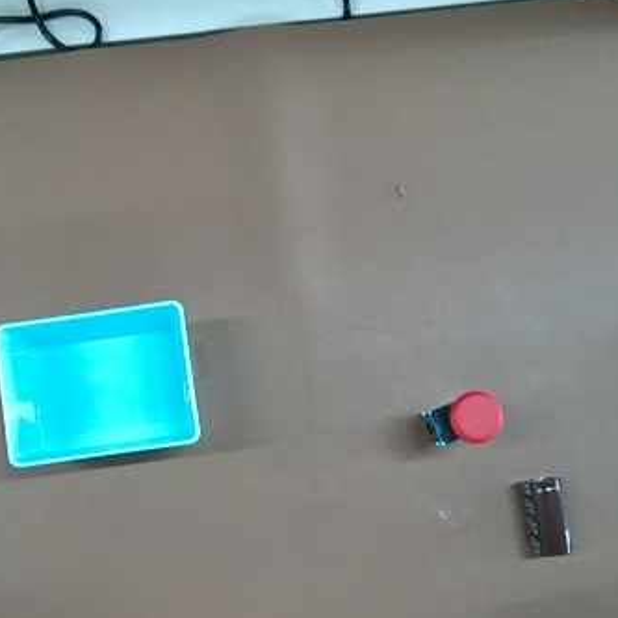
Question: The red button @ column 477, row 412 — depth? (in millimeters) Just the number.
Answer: 523

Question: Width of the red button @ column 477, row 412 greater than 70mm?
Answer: No

